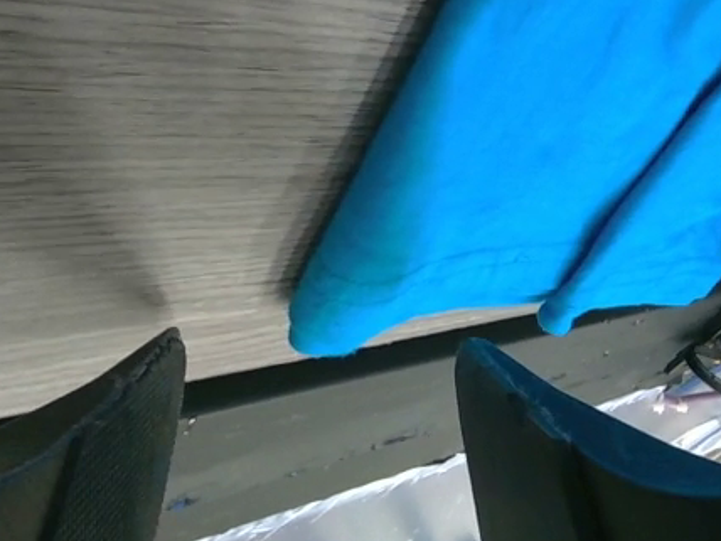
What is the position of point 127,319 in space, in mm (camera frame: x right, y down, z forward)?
(-52, 11, 146)

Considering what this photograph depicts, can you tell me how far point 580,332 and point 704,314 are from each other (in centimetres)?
11.4

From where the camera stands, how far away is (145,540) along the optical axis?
11.5 centimetres

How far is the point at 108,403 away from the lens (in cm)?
9.8

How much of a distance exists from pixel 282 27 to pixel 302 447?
17.9 centimetres

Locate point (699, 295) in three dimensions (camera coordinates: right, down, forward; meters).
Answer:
(0.141, 0.010, 0.278)

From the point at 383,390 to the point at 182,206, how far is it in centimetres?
13.5

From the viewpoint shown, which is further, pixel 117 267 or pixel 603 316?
pixel 603 316

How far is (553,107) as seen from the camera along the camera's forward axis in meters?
0.147

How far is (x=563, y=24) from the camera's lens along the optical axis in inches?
4.93

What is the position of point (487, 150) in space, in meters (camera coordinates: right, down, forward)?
(0.028, -0.027, 0.147)

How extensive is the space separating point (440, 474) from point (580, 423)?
0.306 meters

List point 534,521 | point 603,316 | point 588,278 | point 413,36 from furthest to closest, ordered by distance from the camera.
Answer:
point 603,316 > point 588,278 > point 413,36 > point 534,521

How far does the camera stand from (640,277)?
23.7 cm

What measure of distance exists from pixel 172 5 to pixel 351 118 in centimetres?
4.4

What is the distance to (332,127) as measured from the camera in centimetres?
12.8

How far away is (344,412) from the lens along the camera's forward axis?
0.241 metres

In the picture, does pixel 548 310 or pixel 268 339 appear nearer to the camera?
pixel 268 339

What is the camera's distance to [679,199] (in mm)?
209

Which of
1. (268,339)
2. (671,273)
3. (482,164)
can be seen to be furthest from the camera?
(671,273)

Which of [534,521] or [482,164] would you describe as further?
[482,164]

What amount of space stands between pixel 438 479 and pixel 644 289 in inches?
7.55

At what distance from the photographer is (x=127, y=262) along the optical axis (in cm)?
13.1
